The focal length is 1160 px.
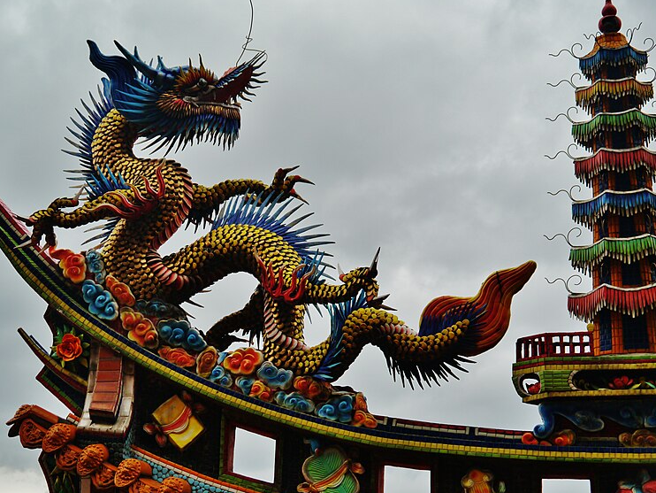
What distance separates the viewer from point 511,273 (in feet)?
45.2

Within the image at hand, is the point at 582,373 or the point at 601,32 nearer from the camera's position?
the point at 582,373

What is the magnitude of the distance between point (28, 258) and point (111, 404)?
2165mm

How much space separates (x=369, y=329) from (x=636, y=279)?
3.76 metres

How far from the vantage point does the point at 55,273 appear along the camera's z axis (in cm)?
1425

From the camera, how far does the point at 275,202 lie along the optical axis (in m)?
15.3

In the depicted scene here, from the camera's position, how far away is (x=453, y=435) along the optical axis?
13.6 meters

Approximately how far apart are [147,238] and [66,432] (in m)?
2.72

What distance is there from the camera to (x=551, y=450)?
1343 cm

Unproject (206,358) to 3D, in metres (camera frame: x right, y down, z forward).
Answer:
(-1.47, 1.36, 13.97)

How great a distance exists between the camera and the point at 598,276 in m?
15.3

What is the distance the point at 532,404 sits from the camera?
1389cm

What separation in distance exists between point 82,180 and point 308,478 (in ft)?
17.0

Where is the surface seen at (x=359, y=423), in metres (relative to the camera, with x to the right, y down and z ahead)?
(0.37, 2.09, 13.66)

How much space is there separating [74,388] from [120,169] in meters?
3.05

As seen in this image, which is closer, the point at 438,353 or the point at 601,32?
the point at 438,353

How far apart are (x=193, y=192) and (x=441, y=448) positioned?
4.77 metres

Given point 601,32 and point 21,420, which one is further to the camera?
point 601,32

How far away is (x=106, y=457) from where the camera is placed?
13.4 metres

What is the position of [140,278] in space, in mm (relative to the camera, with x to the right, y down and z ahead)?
(-2364, 401, 14542)

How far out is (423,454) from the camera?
13691 millimetres
